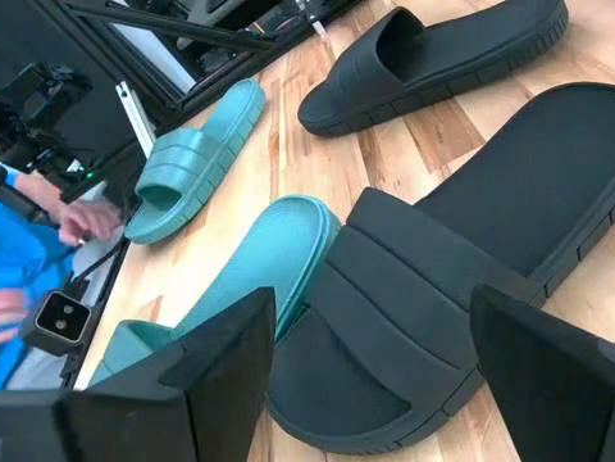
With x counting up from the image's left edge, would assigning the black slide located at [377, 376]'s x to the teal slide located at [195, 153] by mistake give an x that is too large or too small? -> too large
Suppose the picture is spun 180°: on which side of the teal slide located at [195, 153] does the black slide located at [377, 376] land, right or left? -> left
